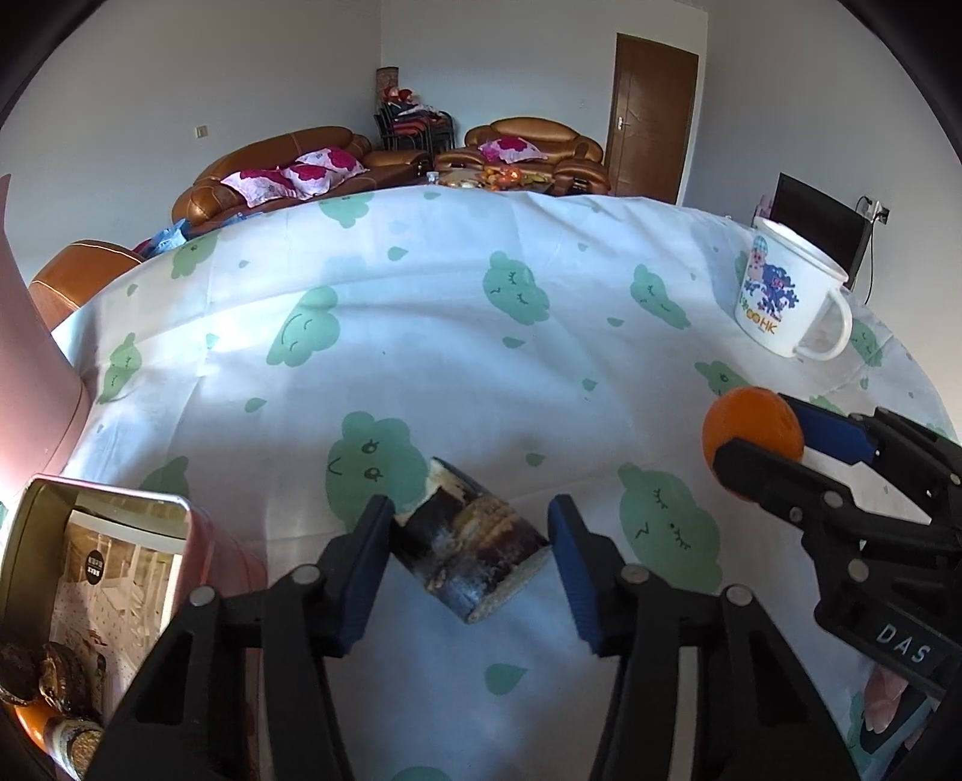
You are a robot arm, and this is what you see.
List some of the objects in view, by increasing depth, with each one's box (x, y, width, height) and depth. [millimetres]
1. brown leather sofa: [171, 126, 259, 103], 1499 mm
2. pink floral pillow: [221, 169, 77, 39], 1588 mm
3. pink floral pillow: [283, 163, 65, 36], 1875 mm
4. pink floral pillow: [296, 147, 72, 31], 2154 mm
5. pink floral pillow: [479, 136, 69, 28], 2568 mm
6. brown leather sofa: [435, 117, 176, 78], 2648 mm

